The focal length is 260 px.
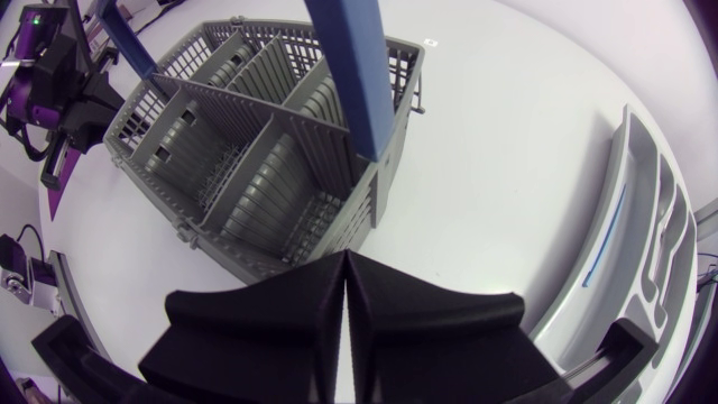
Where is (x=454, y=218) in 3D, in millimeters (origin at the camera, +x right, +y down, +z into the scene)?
(92, 25, 207)

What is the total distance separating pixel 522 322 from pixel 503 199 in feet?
0.384

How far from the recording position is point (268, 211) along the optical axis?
145mm

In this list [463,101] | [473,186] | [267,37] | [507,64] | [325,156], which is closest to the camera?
[325,156]

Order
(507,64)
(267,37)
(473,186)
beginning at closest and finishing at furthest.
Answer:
(267,37), (473,186), (507,64)

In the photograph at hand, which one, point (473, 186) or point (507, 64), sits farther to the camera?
point (507, 64)

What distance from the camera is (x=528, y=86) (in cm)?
25.7

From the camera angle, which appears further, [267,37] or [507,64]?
[507,64]

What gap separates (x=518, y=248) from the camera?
188mm

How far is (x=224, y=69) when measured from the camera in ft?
0.601

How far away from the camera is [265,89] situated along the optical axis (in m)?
0.188

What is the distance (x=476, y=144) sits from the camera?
23.2 centimetres

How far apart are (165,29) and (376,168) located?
77.1cm

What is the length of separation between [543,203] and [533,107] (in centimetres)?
13.0

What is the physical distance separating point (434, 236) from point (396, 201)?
0.045m

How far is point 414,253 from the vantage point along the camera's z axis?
200 mm

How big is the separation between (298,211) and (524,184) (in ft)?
0.699

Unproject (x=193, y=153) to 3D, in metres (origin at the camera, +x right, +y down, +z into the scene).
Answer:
(-0.134, -0.031, 0.190)

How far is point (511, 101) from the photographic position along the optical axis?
249 millimetres

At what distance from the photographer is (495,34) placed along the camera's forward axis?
30.3cm

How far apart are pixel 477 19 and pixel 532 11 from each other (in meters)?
0.196

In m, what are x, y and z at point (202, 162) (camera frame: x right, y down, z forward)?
(-0.131, -0.024, 0.201)

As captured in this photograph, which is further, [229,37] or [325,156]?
[229,37]
